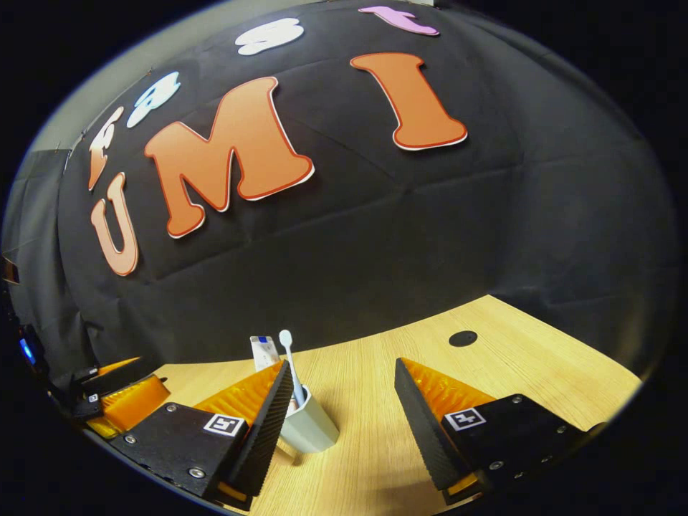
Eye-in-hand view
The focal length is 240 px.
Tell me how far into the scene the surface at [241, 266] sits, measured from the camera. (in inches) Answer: 18.7 inches
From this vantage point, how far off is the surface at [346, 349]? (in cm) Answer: 50.5 centimetres
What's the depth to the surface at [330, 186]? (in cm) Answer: 41.9 centimetres
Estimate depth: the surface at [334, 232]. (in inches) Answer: 17.7 inches
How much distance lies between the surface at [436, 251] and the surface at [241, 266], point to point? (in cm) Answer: 42.8 centimetres
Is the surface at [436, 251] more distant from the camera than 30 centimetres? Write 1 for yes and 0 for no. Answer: 1
